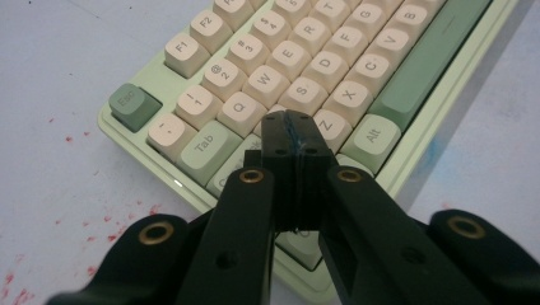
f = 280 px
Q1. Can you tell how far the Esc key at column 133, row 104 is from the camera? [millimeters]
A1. 129 mm

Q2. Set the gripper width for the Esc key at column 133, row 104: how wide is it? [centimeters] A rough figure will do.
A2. 2 cm

